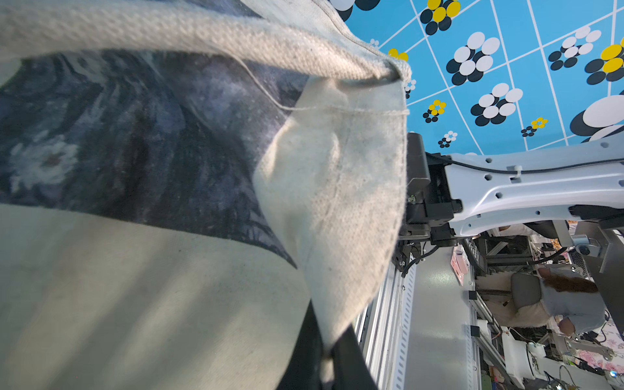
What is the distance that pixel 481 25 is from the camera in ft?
1.625

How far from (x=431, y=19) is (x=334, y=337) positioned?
0.665 m

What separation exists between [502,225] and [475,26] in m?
0.492

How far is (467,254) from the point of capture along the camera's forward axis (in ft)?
2.792

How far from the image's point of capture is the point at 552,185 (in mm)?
197

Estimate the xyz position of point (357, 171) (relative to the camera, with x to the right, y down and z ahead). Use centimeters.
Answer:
(1.3, -0.5, 8.0)

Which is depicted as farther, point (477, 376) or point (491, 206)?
point (477, 376)

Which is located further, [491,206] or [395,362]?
[395,362]

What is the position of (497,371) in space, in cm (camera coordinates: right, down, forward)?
(66.8, 66.6, 82.7)

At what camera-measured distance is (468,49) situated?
532 mm

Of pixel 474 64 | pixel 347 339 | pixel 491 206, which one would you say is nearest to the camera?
pixel 347 339

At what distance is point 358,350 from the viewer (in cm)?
6.5

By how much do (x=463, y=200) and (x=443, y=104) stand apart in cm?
53.4

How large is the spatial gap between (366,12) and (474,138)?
46.4 centimetres

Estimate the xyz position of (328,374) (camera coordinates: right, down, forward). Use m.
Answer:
(0.002, 0.052, 0.063)

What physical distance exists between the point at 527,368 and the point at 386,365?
832mm

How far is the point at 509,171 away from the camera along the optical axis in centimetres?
20.8

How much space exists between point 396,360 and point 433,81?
2.089 ft

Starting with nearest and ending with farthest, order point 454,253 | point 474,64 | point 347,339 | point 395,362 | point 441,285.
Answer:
point 347,339
point 395,362
point 474,64
point 441,285
point 454,253

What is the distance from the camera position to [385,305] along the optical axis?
447 mm

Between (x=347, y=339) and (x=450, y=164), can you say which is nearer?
(x=347, y=339)

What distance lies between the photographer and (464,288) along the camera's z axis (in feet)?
2.571

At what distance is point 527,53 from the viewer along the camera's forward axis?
49.5cm
